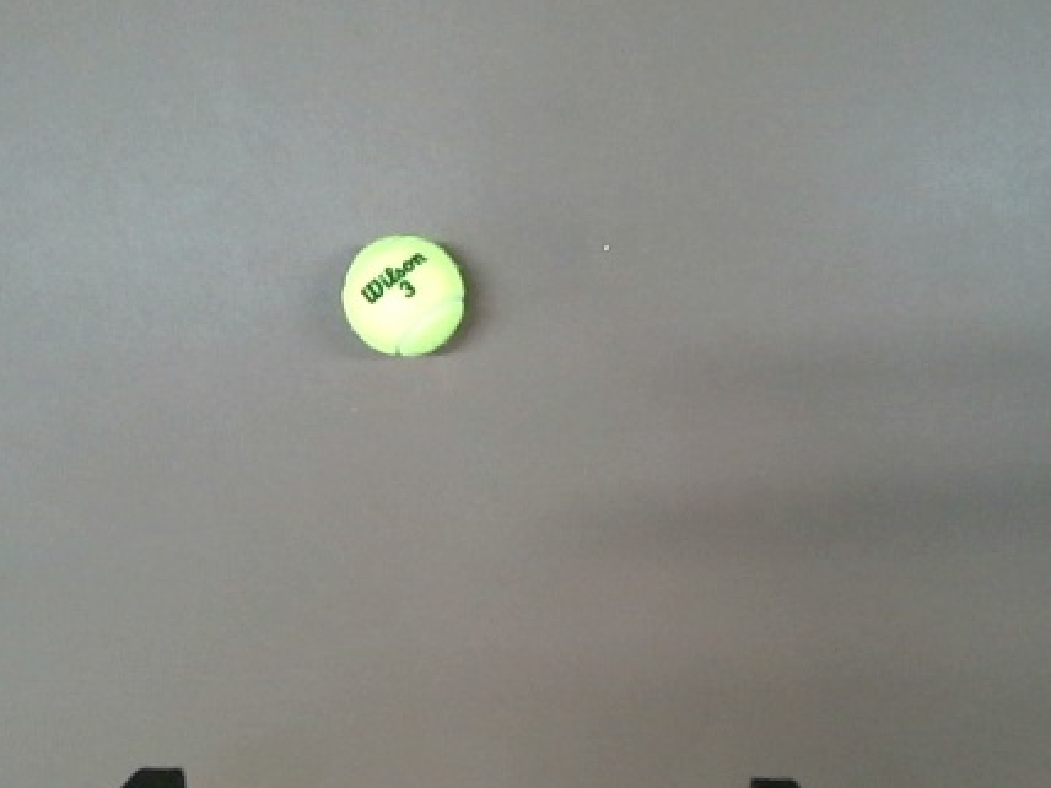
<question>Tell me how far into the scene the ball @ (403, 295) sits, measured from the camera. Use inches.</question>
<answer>20.6 inches.</answer>
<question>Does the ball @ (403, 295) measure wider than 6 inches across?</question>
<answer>No.</answer>
